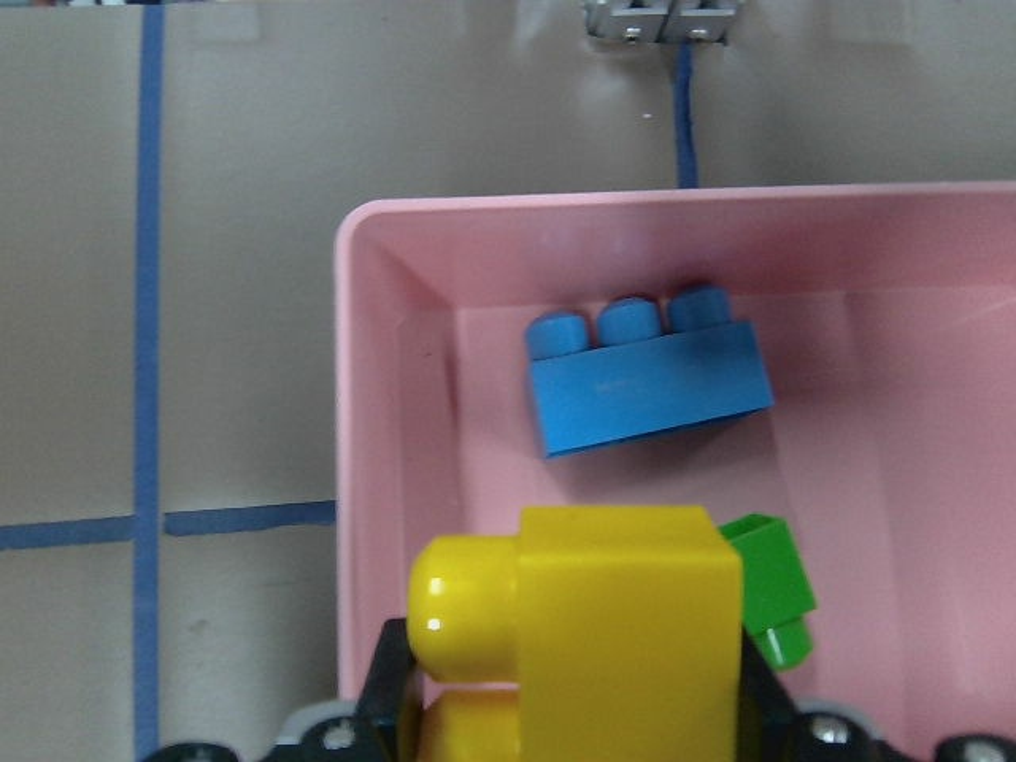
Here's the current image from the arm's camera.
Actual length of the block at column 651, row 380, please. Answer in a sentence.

I make the block at column 651, row 380 about 9.5 centimeters.

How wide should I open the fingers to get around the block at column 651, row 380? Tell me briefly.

5.8 centimeters

